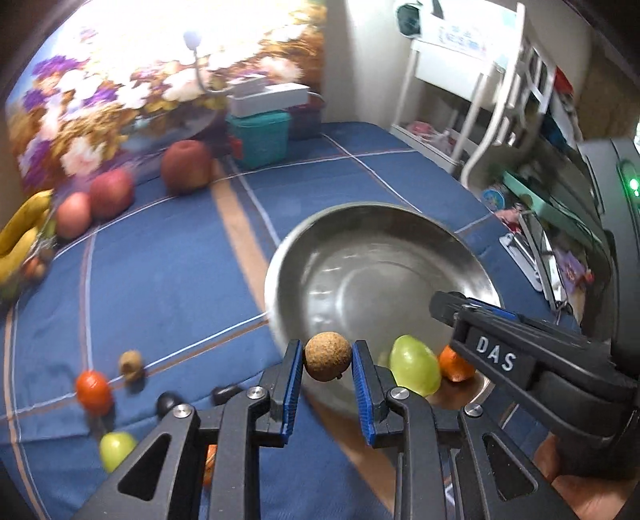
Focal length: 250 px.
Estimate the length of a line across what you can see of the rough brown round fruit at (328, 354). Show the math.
True size ≈ 2.5 cm
Endpoints: (328, 331), (328, 382)
Size in the image = 382 - 331 = 51 px
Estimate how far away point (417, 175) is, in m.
0.39
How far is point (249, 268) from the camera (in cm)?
22.9
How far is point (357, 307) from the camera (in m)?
0.22
